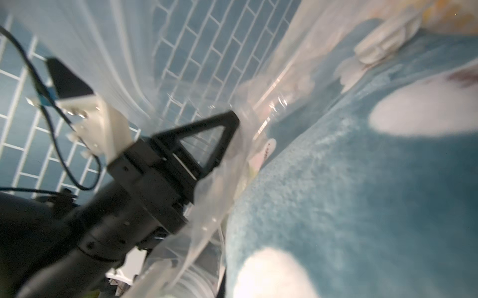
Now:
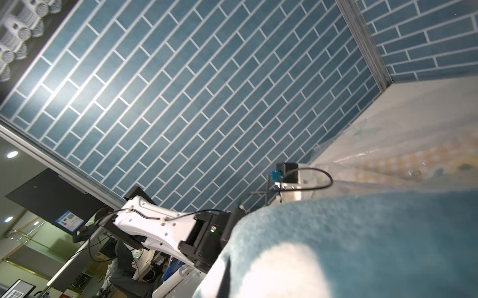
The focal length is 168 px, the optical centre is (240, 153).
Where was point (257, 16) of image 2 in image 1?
out of view
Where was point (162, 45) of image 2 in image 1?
out of view
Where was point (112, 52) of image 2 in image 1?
out of view
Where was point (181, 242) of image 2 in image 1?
moved
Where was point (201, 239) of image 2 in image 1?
moved
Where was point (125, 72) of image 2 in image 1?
out of view
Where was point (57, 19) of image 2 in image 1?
out of view
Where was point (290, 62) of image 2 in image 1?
out of view
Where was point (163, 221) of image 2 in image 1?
moved
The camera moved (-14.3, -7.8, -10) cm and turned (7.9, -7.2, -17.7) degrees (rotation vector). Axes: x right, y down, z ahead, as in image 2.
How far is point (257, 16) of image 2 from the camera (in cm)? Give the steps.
Match in image 1: out of view, so can't triangulate
Estimated depth: about 54.3 cm
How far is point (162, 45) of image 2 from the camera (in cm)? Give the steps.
Match in image 1: out of view, so can't triangulate
Estimated depth: about 51.6 cm
